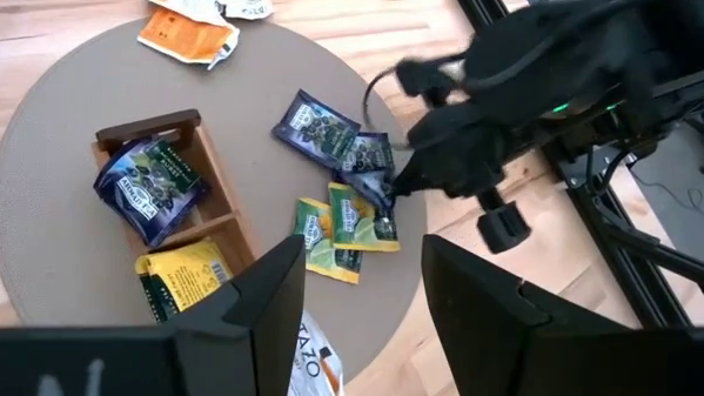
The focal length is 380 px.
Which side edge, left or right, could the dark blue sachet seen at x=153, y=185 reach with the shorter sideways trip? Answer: left
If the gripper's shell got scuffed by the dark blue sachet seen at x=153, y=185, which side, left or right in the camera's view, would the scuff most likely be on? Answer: left
